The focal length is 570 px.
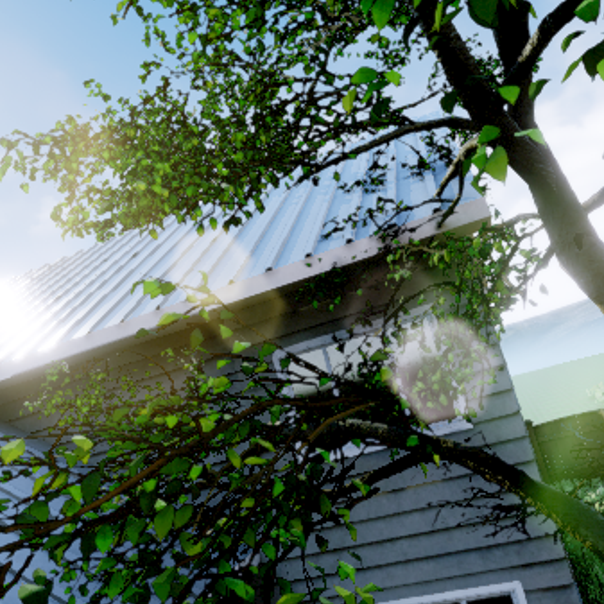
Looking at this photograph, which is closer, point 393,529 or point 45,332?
point 393,529

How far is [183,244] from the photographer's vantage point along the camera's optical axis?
957 cm

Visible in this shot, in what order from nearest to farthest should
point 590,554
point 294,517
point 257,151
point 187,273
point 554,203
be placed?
point 294,517
point 554,203
point 257,151
point 187,273
point 590,554

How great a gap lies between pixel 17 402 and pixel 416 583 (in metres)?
5.77

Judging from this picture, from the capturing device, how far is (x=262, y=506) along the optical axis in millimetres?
1793

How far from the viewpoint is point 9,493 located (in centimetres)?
615

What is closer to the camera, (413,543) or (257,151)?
(257,151)

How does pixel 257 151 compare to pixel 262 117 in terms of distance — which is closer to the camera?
pixel 257 151

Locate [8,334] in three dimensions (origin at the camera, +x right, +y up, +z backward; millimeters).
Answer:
(-4487, -503, -8814)

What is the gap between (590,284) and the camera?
8.05 ft

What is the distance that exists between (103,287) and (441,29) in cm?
764

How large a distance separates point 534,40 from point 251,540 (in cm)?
215

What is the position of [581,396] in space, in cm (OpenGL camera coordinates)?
(1851, -633, -3760)

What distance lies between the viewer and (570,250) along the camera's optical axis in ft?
8.35

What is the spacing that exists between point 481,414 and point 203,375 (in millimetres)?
3018

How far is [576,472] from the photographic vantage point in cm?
1732

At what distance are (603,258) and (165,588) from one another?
7.35ft

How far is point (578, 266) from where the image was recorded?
251cm

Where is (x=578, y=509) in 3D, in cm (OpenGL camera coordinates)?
(128, -97, -263)

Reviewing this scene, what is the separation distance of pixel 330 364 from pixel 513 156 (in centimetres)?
432

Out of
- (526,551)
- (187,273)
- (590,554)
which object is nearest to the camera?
(526,551)

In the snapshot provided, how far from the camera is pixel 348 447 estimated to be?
6515 millimetres

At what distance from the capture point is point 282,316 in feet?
22.5
